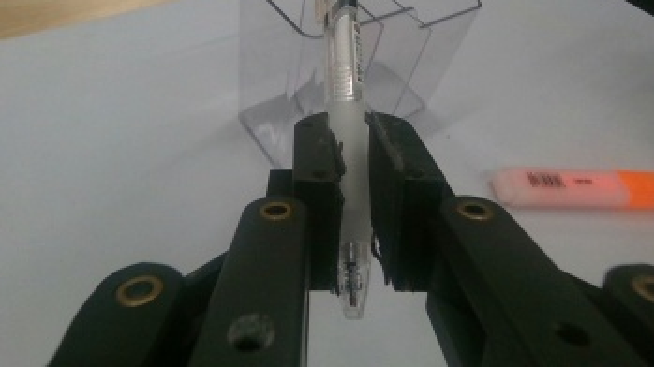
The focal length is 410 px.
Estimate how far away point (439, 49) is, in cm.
23.7
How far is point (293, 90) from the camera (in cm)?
19.9
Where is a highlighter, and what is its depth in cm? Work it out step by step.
Position in the image: (529, 186)
Edges: (588, 170), (588, 206)
Size in pixels = 206 - 170 = 36 px
True size: about 2.3 cm
Depth = focal length * true size / size in pixels = 410 * 2.3 / 36 = 26.2 cm
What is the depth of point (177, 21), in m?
0.323
